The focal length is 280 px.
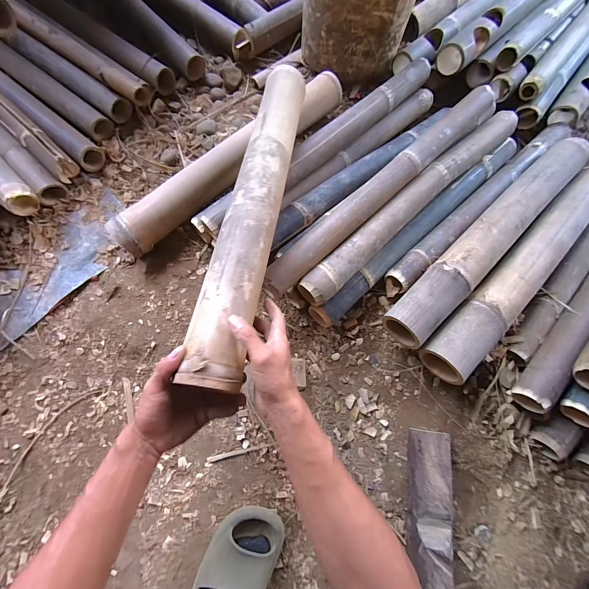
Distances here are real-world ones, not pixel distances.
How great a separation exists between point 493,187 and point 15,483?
1.123 meters

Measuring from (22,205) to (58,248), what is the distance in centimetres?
9.7

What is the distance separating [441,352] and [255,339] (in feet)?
1.090

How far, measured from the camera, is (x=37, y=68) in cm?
67.4

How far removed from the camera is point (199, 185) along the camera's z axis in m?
0.580

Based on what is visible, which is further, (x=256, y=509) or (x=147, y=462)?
(x=256, y=509)

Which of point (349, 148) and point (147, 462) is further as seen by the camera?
point (349, 148)

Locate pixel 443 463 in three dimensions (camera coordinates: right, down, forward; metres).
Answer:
(0.254, 0.287, 0.483)

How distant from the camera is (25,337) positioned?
22.10 inches

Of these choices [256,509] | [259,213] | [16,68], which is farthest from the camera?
[16,68]

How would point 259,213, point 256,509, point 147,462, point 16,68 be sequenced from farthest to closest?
point 16,68
point 256,509
point 259,213
point 147,462

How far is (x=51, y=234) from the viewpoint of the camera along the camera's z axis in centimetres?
62.0

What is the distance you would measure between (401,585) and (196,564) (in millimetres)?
379

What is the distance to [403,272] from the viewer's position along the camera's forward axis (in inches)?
22.01

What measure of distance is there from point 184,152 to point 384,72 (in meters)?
0.576

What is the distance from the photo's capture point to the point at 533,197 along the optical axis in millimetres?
567

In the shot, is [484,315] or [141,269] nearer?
[484,315]

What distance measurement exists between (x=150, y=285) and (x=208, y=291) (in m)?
0.300

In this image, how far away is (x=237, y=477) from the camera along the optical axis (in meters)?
0.516

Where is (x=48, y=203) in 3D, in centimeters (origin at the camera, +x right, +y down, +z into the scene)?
(-54.1, -20.0, 62.3)

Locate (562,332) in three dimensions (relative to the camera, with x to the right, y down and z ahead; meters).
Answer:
(0.502, 0.071, 0.530)

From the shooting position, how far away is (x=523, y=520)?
0.507 meters

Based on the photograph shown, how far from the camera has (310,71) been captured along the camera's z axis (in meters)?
0.780
